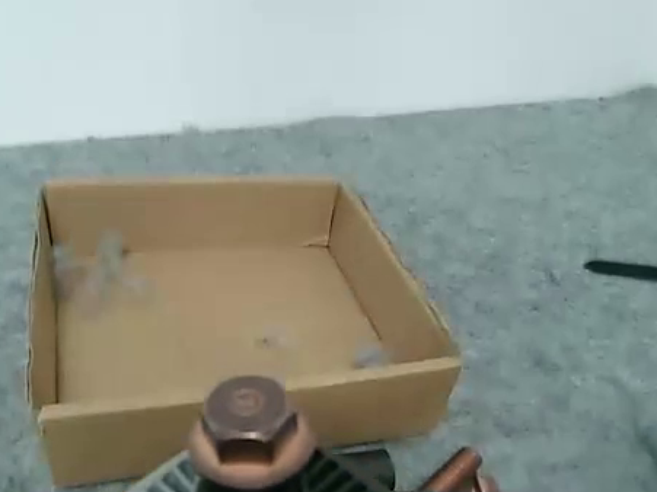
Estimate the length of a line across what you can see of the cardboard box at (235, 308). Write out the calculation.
True size: about 17.3 cm
Edge pixels: (29, 338), (417, 283)
Size in pixels = sqrt((417 - 29)^2 + (338 - 283)^2) = 392 px
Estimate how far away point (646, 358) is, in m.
0.355
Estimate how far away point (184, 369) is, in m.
0.309
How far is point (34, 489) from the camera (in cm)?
23.9
